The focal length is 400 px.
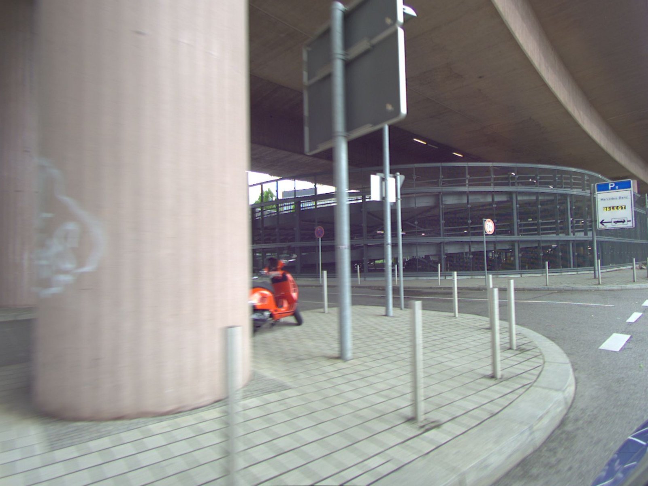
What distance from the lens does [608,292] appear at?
13008 millimetres

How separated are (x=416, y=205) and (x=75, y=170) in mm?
19711

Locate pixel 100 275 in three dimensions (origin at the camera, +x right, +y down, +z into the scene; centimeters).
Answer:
(-179, 25, 319)

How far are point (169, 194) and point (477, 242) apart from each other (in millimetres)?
20871

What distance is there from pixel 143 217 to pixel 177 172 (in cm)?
46

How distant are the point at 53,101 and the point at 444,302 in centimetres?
1031

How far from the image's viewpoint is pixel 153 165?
3294 millimetres

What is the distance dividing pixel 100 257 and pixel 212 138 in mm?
1347

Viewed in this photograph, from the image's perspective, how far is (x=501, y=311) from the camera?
9502 millimetres

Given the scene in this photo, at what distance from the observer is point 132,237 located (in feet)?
10.6

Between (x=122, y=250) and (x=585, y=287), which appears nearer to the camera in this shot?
(x=122, y=250)

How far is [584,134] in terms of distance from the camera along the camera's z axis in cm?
2657

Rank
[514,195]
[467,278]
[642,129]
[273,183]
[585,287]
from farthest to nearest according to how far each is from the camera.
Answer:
[642,129] → [273,183] → [514,195] → [467,278] → [585,287]

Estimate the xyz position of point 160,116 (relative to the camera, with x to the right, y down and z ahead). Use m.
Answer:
(-1.37, -1.02, 3.34)

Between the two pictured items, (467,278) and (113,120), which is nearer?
(113,120)

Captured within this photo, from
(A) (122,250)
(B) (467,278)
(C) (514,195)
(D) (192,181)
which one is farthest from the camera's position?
(C) (514,195)

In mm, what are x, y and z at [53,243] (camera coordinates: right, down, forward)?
(-2247, 5, 3310)

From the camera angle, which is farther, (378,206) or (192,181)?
(378,206)

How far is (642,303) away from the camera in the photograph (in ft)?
34.3

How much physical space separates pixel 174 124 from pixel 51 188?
1.15 m

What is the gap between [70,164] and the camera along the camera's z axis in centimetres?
325

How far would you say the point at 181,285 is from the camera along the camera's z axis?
11.1 ft

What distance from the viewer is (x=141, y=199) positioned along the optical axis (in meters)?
3.25
